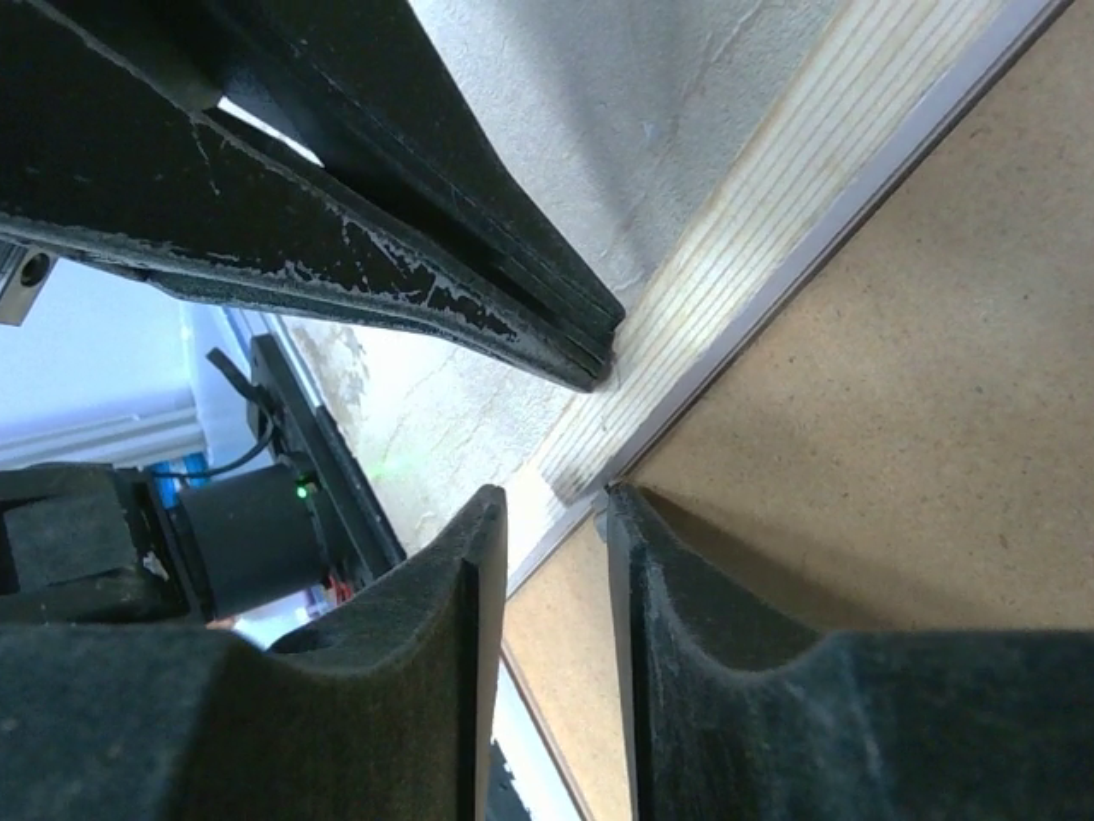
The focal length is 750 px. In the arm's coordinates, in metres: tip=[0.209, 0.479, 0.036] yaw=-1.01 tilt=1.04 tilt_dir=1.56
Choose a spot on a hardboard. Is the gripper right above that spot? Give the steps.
Hardboard: at (1024, 394)
Where the gripper would land: (567, 495)
Gap right in the image ≈ 0.075 m
Gap up in the image ≈ 0.044 m
Image right, in the arm's axes = (cos(yaw), sin(yaw)) = (cos(-1.01), sin(-1.01)) = (0.532, -0.847)
Image up, in the arm's axes = (-sin(yaw), cos(yaw)) = (0.847, 0.532)
Move = gap right * image right + gap up * image up = 0.075 * (0.532, -0.847) + 0.044 * (0.847, 0.532) = (0.077, -0.040) m
Target = tip + move = (0.209, 0.479) + (0.077, -0.040) = (0.286, 0.439) m
Length of the move = sqrt(0.077^2 + (-0.040)^2) = 0.087 m
Lined up (within 0.02 m)? 0.087 >= 0.02, so no
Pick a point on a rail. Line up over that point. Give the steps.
Rail: at (785, 189)
Where the gripper would land: (567, 495)
Gap right in the image ≈ 0.047 m
Gap up in the image ≈ 0.064 m
Image right, in the arm's axes = (cos(yaw), sin(yaw)) = (cos(-1.01), sin(-1.01)) = (0.532, -0.847)
Image up, in the arm's axes = (-sin(yaw), cos(yaw)) = (0.847, 0.532)
Move = gap right * image right + gap up * image up = 0.047 * (0.532, -0.847) + 0.064 * (0.847, 0.532) = (0.079, -0.006) m
Target = tip + move = (0.209, 0.479) + (0.079, -0.006) = (0.288, 0.473) m
Length of the move = sqrt(0.079^2 + (-0.006)^2) = 0.079 m
Already lined up (within 0.02 m)? 0.079 >= 0.02, so no
